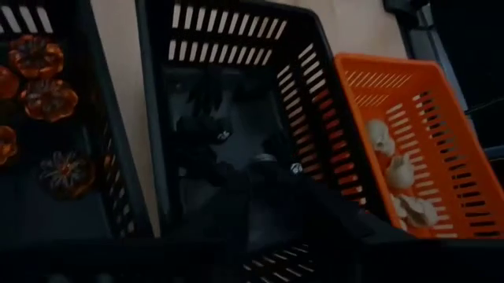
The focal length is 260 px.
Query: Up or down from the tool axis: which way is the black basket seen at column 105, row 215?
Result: down
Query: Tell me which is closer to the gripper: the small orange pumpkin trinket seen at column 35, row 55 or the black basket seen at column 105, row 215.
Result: black basket
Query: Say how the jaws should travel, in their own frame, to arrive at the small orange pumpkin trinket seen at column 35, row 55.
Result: 0.129 m to the left, then 0.054 m up, then 0.049 m forward
